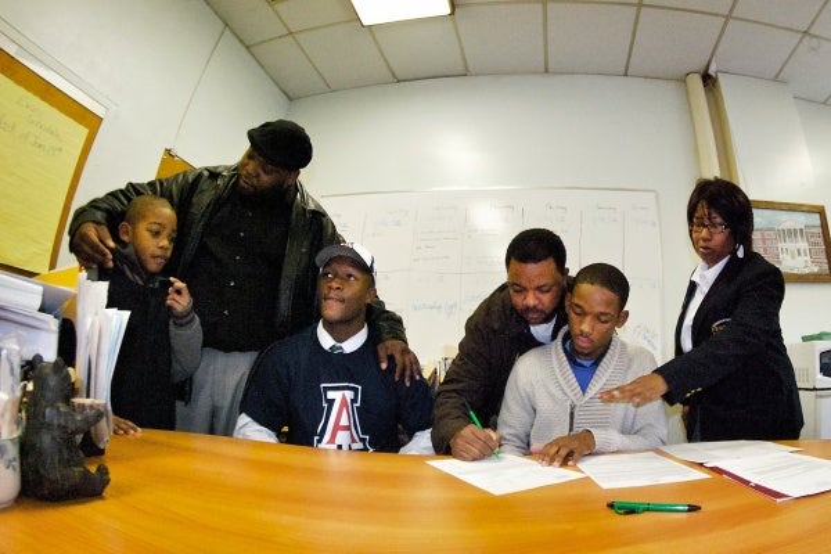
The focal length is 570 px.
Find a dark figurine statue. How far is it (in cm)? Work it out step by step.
Pixel: (57, 441)
Endpoints: (46, 363), (64, 499)
Span in pixels = sqrt((64 - 46)^2 + (499 - 363)^2) = 137 px
Actual span ≈ 17.6 cm
Depth = focal length * actual span / span in pixels = 570 * 17.6 / 137 = 73.2 cm
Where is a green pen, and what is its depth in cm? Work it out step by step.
Pixel: (647, 507)
Endpoints: (607, 506), (700, 507)
Span in pixels = sqrt((700 - 607)^2 + (507 - 506)^2) = 93 px
Actual span ≈ 13.3 cm
Depth = focal length * actual span / span in pixels = 570 * 13.3 / 93 = 81.5 cm
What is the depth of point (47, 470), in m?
0.718
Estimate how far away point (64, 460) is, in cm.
73.7
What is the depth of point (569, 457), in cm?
114.3
